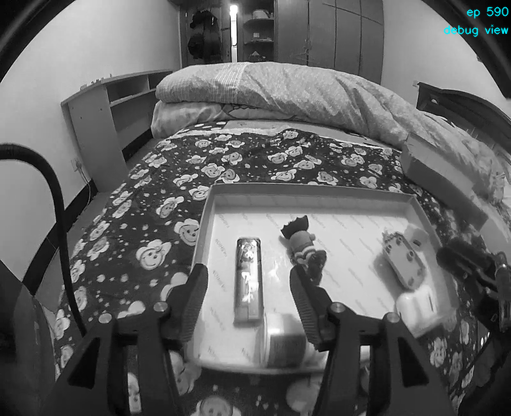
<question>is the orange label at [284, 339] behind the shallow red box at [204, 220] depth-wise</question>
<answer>no</answer>
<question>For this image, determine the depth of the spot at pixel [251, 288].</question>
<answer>Close to 6.1 inches.</answer>
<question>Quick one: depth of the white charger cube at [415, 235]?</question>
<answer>I'd estimate 6.5 inches.</answer>
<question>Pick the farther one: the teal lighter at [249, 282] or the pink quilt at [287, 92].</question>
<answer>The pink quilt lies farther out.</answer>
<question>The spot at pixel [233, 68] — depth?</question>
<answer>Estimated at 22.8 inches.</answer>
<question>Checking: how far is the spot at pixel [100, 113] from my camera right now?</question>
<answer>30.2 inches or so.</answer>
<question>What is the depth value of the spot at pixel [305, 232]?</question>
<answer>7.0 inches.</answer>
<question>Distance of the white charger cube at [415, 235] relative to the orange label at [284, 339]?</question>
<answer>My estimate is 7.5 inches.</answer>
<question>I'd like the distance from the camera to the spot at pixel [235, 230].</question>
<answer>The camera is 8.1 inches from the spot at pixel [235, 230].</answer>
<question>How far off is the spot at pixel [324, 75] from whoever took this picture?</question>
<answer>21.6 inches.</answer>
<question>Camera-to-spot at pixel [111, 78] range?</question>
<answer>26.5 inches.</answer>
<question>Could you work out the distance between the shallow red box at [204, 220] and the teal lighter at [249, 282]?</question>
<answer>Estimated: 2.7 inches.</answer>
